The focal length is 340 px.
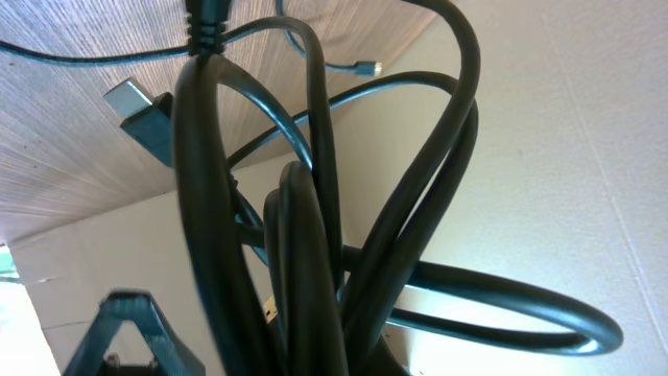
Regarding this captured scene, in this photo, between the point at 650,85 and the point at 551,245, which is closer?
the point at 650,85

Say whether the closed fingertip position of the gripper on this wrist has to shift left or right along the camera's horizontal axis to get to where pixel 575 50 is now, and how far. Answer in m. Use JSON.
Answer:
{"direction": "right", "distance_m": 0.221}

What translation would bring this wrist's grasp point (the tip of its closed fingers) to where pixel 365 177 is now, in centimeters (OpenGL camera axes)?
(7.5, 6.2, -71.4)

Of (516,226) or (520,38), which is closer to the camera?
(520,38)

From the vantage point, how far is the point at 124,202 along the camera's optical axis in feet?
2.59

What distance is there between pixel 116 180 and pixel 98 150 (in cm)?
17.7

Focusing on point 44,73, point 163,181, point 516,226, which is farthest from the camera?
point 163,181

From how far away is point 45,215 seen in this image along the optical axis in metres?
0.65

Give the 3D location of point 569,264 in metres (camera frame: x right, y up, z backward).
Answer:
(0.268, -0.086, -0.383)

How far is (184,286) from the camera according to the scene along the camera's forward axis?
0.86 meters

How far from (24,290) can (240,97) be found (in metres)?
0.76

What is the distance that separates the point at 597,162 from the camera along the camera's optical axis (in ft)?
1.05

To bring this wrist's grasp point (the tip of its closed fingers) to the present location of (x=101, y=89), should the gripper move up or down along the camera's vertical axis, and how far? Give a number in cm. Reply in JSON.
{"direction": "up", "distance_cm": 12.5}

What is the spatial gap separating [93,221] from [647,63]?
1017 mm

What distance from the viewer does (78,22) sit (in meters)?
0.22

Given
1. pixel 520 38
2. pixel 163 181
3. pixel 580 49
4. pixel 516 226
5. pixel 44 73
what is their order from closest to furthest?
pixel 44 73 → pixel 580 49 → pixel 520 38 → pixel 516 226 → pixel 163 181

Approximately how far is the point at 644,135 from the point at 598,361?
27.3cm

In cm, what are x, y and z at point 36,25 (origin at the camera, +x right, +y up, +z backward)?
(-18.8, 10.3, -21.1)

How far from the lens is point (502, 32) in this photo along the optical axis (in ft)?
1.19

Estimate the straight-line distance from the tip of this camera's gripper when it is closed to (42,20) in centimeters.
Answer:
25.5

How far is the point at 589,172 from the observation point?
33.1cm

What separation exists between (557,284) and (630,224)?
12.5cm

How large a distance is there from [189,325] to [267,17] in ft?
2.69

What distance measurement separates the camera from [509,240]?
0.45 meters

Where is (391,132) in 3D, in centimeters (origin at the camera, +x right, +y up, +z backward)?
(10.7, 10.7, -63.5)

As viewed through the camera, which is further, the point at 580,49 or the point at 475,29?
the point at 475,29

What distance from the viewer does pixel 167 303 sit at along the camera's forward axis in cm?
85.0
